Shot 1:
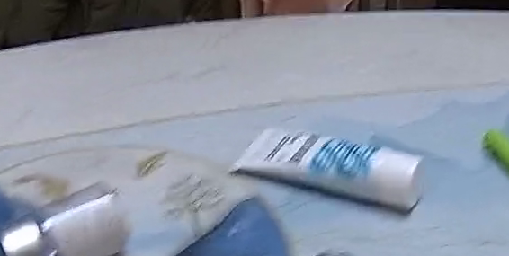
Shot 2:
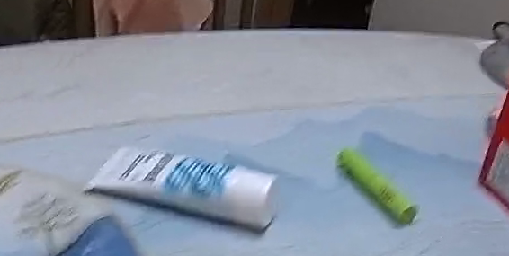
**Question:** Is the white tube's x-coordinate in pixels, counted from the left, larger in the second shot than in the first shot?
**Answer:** no

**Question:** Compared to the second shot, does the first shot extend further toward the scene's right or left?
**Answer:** left

